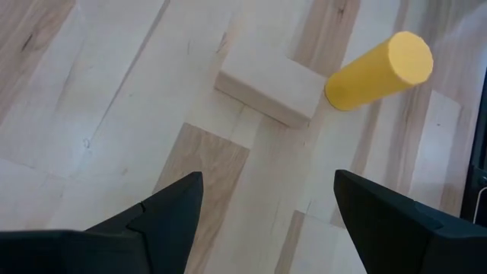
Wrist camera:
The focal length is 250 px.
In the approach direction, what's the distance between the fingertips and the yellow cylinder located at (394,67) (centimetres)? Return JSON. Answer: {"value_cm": 3.6}
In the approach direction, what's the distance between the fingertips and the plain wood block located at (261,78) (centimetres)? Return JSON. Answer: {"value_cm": 4.9}
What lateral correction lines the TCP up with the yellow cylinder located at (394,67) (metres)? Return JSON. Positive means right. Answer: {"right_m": 0.067}
